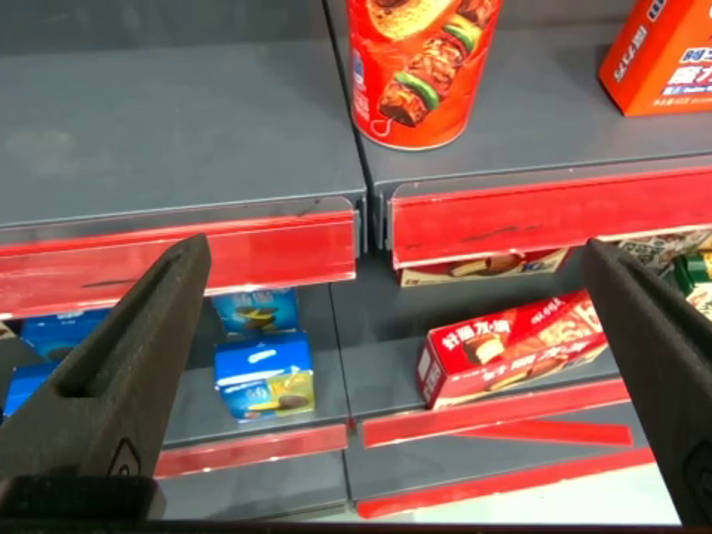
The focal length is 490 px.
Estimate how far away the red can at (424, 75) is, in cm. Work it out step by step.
Actual span ≈ 6.4 cm
Edges: (350, 75), (481, 75)
Apparent span = 481 − 350 = 131 px
Depth = focal length × actual span / apparent span = 490 × 6.4 / 131 = 23.9 cm
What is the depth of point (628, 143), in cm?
27.3
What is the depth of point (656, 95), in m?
0.271
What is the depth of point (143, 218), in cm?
23.9
